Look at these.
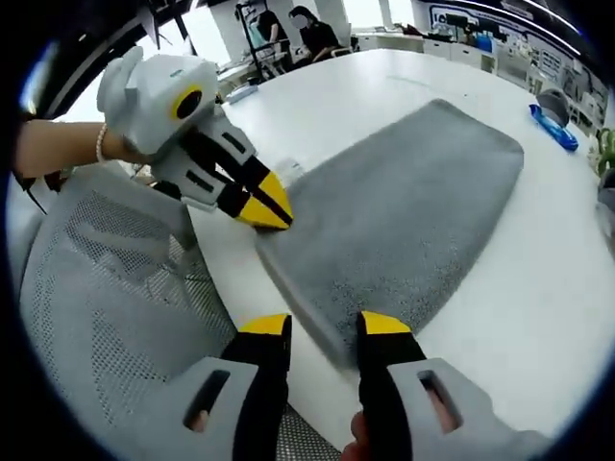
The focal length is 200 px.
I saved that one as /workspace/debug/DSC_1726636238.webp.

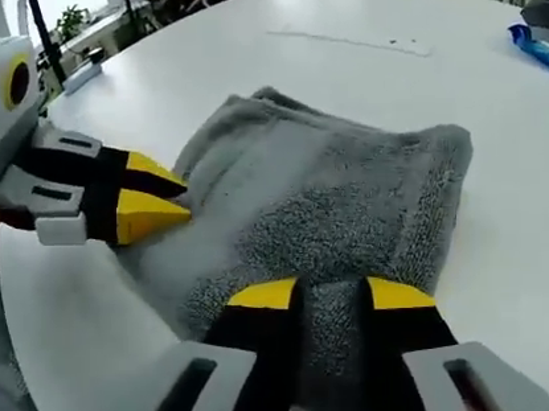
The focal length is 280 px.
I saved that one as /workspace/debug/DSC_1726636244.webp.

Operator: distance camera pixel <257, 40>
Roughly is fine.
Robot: ~405 millimetres.
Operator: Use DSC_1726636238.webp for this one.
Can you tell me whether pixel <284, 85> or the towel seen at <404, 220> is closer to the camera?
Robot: The towel seen at <404, 220>.
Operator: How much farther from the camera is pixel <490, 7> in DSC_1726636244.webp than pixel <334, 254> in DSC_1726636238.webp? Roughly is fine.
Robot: 249 millimetres.
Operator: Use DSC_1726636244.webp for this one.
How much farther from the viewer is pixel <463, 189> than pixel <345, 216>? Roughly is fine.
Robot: ~26 millimetres.
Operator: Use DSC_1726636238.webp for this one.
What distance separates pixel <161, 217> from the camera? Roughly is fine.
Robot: ~230 millimetres.
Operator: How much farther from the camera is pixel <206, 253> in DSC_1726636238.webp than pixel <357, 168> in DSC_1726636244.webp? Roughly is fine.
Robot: 58 millimetres.
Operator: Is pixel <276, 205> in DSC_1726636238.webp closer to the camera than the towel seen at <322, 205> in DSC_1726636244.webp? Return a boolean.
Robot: False
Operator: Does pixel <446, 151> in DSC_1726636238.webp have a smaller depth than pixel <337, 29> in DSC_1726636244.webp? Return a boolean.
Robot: True
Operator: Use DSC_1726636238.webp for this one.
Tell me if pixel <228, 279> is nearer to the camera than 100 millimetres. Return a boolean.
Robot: False
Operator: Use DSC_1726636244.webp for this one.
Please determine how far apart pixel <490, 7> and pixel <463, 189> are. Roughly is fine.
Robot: ~683 millimetres.
